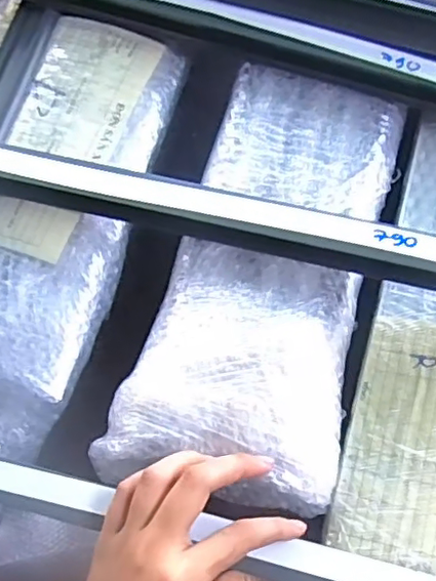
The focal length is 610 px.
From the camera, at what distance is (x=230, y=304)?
400mm

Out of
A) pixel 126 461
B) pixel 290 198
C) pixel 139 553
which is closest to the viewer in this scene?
pixel 139 553

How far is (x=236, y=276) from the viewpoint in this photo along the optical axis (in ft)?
1.360

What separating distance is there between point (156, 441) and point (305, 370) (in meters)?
0.102

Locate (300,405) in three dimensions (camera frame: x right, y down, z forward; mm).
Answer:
(51, 71, 371)

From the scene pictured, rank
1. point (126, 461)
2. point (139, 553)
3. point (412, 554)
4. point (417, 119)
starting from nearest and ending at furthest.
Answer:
point (139, 553)
point (412, 554)
point (126, 461)
point (417, 119)

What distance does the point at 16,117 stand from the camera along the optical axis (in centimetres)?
50.4

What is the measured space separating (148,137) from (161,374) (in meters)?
0.200

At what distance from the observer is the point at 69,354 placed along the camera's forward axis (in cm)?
43.5

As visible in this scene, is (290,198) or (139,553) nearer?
(139,553)

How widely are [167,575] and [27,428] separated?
0.612 ft

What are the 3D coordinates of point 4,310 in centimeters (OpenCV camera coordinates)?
(-14.5, 1.6, 43.6)

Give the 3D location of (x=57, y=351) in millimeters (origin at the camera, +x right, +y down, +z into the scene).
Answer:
(-110, 44, 432)

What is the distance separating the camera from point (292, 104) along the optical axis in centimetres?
46.8

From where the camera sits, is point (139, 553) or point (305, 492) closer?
point (139, 553)

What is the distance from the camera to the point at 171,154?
1.878ft

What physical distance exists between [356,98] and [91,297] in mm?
239

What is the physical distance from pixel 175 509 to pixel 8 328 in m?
0.198

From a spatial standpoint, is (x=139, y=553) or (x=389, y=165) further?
(x=389, y=165)

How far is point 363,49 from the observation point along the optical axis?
0.455 m

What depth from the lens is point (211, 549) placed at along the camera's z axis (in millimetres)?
291

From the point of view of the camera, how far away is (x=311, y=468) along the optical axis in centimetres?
36.2
